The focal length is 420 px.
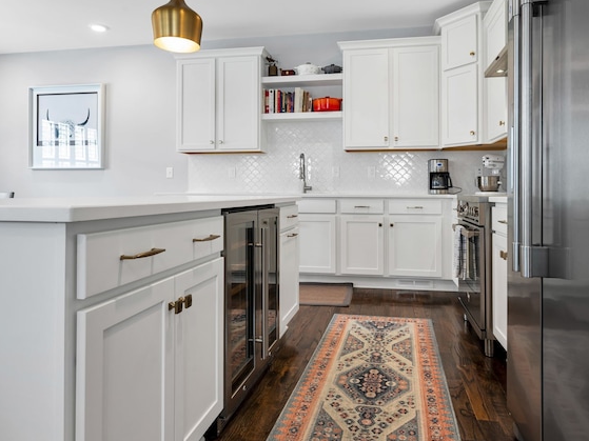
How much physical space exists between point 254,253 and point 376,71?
2.93 m

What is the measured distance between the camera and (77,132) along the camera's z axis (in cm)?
504

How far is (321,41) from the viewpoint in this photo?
14.9 ft

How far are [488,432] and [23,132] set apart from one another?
5.75 meters

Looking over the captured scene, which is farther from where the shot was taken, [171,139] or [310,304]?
[171,139]

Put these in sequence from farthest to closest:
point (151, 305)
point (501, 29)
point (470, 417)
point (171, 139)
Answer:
point (171, 139) > point (501, 29) > point (470, 417) > point (151, 305)

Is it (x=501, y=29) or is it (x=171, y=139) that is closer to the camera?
(x=501, y=29)

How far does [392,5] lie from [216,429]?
3.75 m

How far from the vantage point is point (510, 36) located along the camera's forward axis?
55.3 inches

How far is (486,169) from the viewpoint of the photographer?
401 cm

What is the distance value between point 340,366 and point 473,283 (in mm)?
1061

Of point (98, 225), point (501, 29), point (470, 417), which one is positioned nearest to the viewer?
point (98, 225)

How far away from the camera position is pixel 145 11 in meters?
4.04

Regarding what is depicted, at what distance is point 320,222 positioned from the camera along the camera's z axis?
13.2ft

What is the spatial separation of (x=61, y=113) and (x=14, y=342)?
16.6ft

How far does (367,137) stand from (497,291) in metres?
2.28

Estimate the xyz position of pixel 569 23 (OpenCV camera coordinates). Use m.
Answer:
(0.67, -0.48, 1.00)

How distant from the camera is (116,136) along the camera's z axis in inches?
197

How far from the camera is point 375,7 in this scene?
388cm

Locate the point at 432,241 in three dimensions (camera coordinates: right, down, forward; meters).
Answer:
(1.27, 0.19, 3.84)

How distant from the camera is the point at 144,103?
493 cm

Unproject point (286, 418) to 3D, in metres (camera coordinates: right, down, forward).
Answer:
(-0.03, 0.77, 1.65)

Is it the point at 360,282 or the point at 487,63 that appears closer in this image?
the point at 487,63
